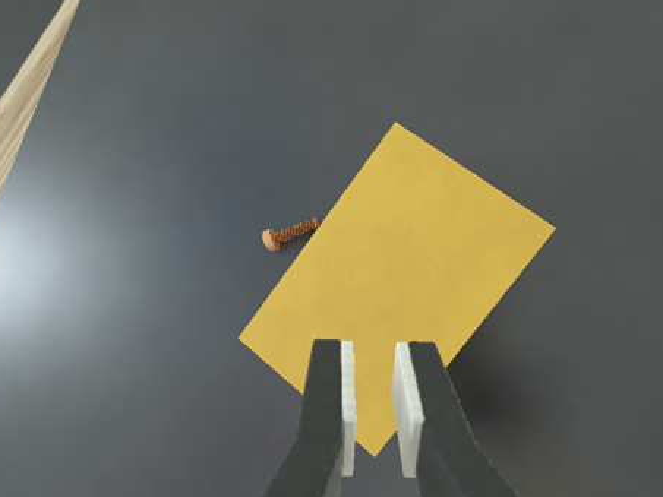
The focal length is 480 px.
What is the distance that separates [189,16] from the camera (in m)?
0.240

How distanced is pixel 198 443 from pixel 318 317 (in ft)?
0.346

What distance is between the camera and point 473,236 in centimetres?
14.8

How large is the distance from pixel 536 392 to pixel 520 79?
0.124m

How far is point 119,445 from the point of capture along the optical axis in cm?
22.7

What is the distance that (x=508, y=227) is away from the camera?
0.145m

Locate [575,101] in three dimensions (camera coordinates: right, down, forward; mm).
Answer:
(96, -57, 191)

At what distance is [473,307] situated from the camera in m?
0.145

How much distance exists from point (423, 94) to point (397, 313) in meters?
0.103

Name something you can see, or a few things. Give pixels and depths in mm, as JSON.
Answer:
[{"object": "block", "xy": [397, 272], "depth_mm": 152}, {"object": "bolt", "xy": [287, 234], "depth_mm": 209}]

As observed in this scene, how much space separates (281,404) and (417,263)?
0.099 metres

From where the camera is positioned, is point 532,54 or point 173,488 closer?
point 532,54

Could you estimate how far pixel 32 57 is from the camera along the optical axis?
26.5 centimetres

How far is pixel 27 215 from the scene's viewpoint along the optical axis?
0.253 m

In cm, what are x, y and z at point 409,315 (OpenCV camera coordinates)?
(2.4, 2.1, 15.0)

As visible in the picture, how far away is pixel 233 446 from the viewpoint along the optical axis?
213 millimetres
